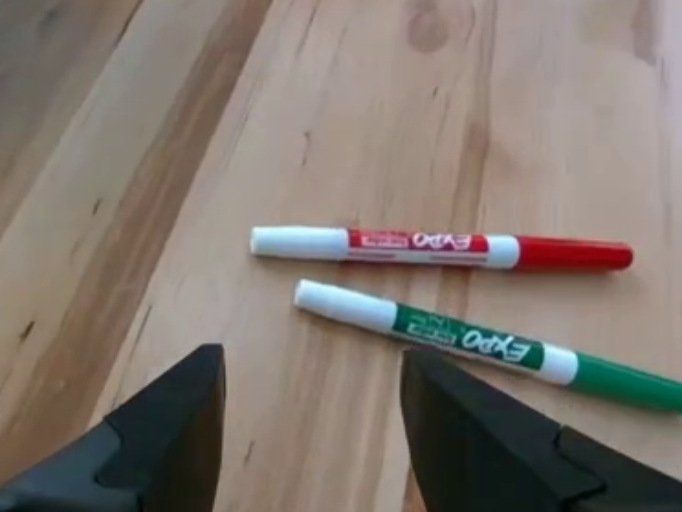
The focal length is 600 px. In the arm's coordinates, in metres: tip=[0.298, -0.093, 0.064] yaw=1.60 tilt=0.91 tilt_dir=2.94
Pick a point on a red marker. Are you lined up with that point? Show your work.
Red marker: at (440, 246)
Spot straight below the gripper: (247, 455)
Offset right in the picture: about 0.059 m
Offset up in the picture: about 0.066 m
Picture right, in the arm's axes = (cos(yaw), sin(yaw)) = (cos(1.60), sin(1.60)) = (-0.029, 1.000)
Picture up, in the arm's axes = (-sin(yaw), cos(yaw)) = (-1.000, -0.029)
Move = offset right * picture right + offset up * picture up = 0.059 * (-0.029, 1.000) + 0.066 * (-1.000, -0.029) = (-0.068, 0.057) m
Goal = tip + move = (0.298, -0.093) + (-0.068, 0.057) = (0.230, -0.036) m
Length of the move = sqrt((-0.068)^2 + 0.057^2) = 0.089 m
Lined up (within 0.02 m)? 0.089 >= 0.02, so no
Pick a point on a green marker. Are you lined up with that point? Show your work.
Green marker: at (497, 344)
Spot straight below the gripper: (247, 455)
Offset right in the picture: about 0.074 m
Offset up in the picture: about 0.035 m
Picture right, in the arm's axes = (cos(yaw), sin(yaw)) = (cos(1.60), sin(1.60)) = (-0.029, 1.000)
Picture up, in the arm's axes = (-sin(yaw), cos(yaw)) = (-1.000, -0.029)
Move = offset right * picture right + offset up * picture up = 0.074 * (-0.029, 1.000) + 0.035 * (-1.000, -0.029) = (-0.037, 0.073) m
Goal = tip + move = (0.298, -0.093) + (-0.037, 0.073) = (0.261, -0.020) m
Length of the move = sqrt((-0.037)^2 + 0.073^2) = 0.082 m
Lined up (within 0.02 m)? 0.082 >= 0.02, so no
